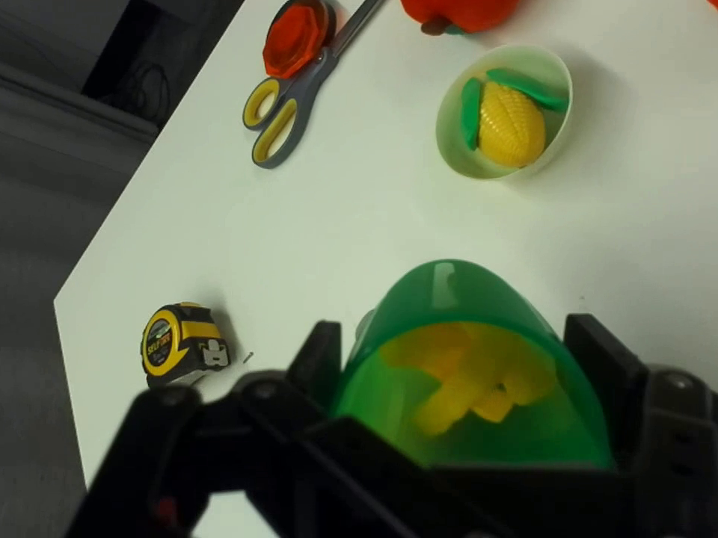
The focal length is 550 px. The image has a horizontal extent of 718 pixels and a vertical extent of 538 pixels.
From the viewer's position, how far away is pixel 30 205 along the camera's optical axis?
1.446 m

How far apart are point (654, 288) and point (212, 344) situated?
33.4 cm

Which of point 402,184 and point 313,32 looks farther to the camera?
point 313,32

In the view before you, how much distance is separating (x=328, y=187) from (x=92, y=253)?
0.421 m

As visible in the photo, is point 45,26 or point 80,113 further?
point 45,26

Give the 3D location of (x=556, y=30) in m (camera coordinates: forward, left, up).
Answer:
(0.341, -0.120, 0.146)

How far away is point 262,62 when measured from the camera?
53.8cm

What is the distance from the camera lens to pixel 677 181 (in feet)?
0.919

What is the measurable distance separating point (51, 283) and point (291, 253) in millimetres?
1106

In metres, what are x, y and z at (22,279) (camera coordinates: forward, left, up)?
(1.273, 0.797, -0.026)

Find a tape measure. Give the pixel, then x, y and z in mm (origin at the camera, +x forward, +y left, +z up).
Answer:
(183, 342), at (450, 145, -61)

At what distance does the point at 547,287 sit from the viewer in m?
0.311

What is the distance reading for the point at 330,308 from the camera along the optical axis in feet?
1.356

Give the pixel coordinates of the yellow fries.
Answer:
(459, 380)

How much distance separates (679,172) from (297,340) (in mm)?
277

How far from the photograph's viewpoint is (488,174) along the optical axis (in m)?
0.310

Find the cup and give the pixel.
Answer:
(448, 291)

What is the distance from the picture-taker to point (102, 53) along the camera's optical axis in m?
2.580

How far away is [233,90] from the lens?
56.0 cm

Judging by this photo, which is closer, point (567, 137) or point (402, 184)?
point (567, 137)
